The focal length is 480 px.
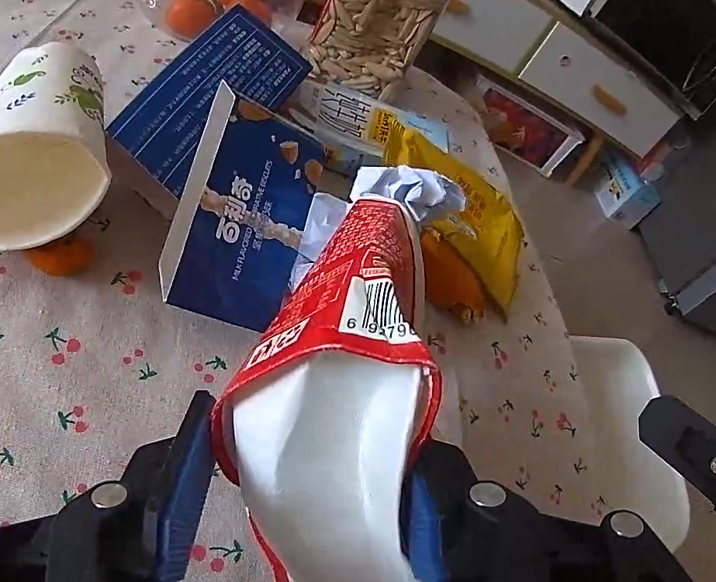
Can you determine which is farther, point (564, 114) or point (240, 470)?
point (564, 114)

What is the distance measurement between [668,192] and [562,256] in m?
0.538

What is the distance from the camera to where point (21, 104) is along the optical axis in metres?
0.125

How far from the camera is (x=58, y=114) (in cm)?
12.8

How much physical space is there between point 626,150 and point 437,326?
44.86 inches

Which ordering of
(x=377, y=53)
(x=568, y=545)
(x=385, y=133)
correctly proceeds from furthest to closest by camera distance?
1. (x=377, y=53)
2. (x=385, y=133)
3. (x=568, y=545)

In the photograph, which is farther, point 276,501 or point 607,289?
point 607,289

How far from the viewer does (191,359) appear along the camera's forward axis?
186mm

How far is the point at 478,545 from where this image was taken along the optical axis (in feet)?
0.235

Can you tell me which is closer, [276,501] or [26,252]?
[276,501]

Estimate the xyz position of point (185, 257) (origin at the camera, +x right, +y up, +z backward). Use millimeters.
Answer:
(-65, 13, -171)

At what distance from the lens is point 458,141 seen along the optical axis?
1.273ft

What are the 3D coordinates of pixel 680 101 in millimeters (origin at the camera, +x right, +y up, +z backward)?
(820, 459, -923)

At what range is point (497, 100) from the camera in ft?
3.360

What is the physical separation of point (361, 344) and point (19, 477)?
13.4 cm

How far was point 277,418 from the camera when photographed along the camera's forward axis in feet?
0.316

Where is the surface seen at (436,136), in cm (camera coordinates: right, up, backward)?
(5.3, 10.0, -30.1)

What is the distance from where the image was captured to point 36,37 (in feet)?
0.788

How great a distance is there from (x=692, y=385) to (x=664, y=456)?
1203mm

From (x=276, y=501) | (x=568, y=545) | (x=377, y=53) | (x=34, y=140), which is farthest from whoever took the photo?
(x=377, y=53)

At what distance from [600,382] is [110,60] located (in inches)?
21.36

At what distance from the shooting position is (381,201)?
157mm

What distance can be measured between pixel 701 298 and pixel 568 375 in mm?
1070
